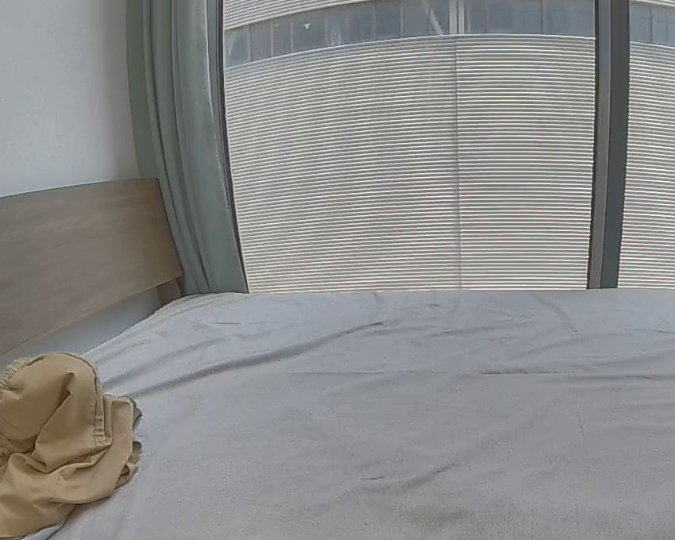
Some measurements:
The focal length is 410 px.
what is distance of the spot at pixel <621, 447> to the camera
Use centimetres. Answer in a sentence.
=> The z-distance from the camera to the spot at pixel <621, 447> is 41 cm.
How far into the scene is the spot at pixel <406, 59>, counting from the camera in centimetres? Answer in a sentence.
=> The distance from the camera to the spot at pixel <406, 59> comes out to 147 cm.
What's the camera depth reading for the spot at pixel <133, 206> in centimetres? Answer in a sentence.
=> As far as I can tell, the spot at pixel <133, 206> is 154 cm from the camera.
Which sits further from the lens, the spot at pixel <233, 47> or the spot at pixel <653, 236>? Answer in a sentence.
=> Given the spot at pixel <653, 236> and the spot at pixel <233, 47>, the farther one from the lens is the spot at pixel <233, 47>.
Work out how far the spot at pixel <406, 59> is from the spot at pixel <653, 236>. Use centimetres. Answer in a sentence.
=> The straight-line distance between the spot at pixel <406, 59> and the spot at pixel <653, 236> is 108 cm.
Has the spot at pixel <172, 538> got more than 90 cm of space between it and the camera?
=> no
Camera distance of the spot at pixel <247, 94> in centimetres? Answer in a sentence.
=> The camera is separated from the spot at pixel <247, 94> by 169 cm.
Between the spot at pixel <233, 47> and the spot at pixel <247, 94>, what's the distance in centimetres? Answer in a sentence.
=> In the real scene, the spot at pixel <233, 47> and the spot at pixel <247, 94> are separated by 22 cm, point to point.
